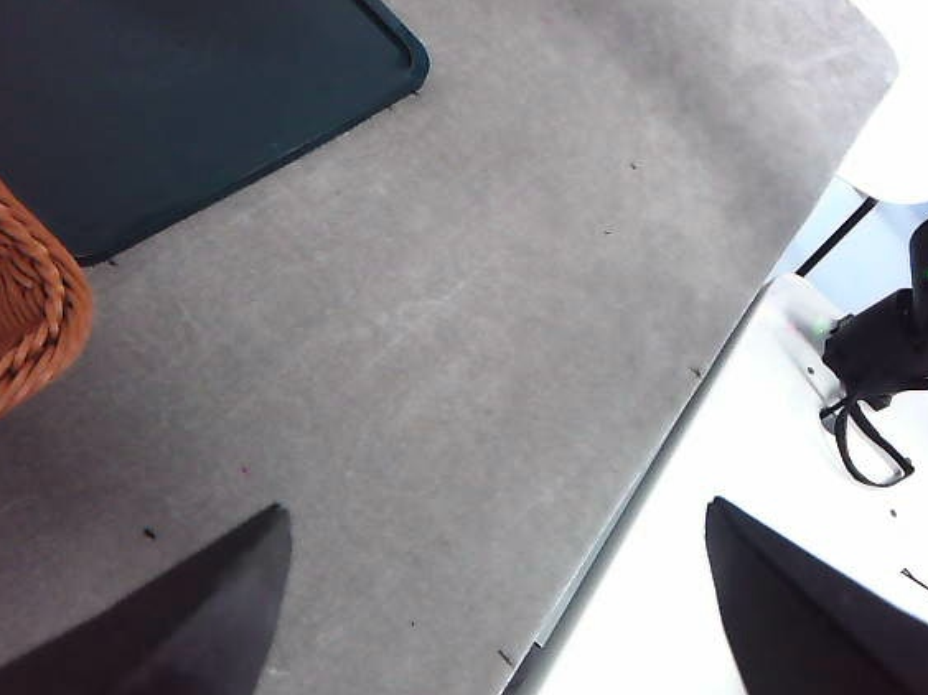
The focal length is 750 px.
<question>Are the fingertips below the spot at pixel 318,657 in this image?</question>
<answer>No.</answer>
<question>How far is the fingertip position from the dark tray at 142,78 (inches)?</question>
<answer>13.9 in in a straight line.</answer>
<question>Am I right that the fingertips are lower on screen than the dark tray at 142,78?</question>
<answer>Yes.</answer>
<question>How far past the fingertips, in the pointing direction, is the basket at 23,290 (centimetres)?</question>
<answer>14.7 cm.</answer>
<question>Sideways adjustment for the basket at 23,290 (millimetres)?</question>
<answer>Roughly 167 mm to the left for the basket at 23,290.</answer>
